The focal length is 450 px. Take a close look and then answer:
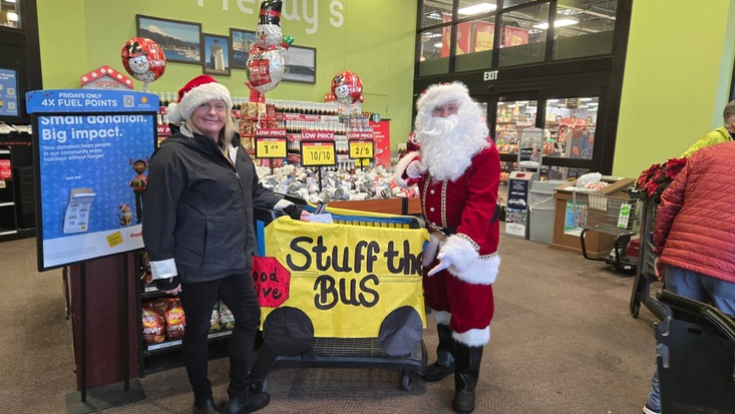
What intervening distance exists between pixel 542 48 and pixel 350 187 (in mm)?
5353

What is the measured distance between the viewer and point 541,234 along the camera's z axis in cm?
647

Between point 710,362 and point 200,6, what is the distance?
854 cm

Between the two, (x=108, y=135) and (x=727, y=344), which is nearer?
(x=727, y=344)

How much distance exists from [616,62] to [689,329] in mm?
6355

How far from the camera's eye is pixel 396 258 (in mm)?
2259

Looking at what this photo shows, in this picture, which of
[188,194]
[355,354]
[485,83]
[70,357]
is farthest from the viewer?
[485,83]

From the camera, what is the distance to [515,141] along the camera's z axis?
8.20 meters

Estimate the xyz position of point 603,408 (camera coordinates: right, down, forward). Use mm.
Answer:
(1297, 1109, 2491)

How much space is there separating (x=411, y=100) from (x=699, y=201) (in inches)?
346

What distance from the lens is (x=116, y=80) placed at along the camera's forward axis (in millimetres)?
6979

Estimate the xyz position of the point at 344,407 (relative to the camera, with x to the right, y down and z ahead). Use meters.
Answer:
(-0.12, 1.07, 2.41)

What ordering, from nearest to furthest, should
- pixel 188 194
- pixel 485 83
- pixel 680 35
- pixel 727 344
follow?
pixel 727 344 < pixel 188 194 < pixel 680 35 < pixel 485 83

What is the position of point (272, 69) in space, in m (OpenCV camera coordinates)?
(-0.94, -1.35, 4.45)

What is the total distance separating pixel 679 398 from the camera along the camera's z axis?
1.23 metres

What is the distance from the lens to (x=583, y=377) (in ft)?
9.26

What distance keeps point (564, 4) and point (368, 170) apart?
16.0 feet

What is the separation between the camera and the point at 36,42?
617 cm

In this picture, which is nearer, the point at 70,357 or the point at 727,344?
the point at 727,344

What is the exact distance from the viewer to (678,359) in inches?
48.0

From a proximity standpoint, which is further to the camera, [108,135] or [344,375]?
[344,375]

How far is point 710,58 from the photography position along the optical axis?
212 inches

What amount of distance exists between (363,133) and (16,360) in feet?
11.1
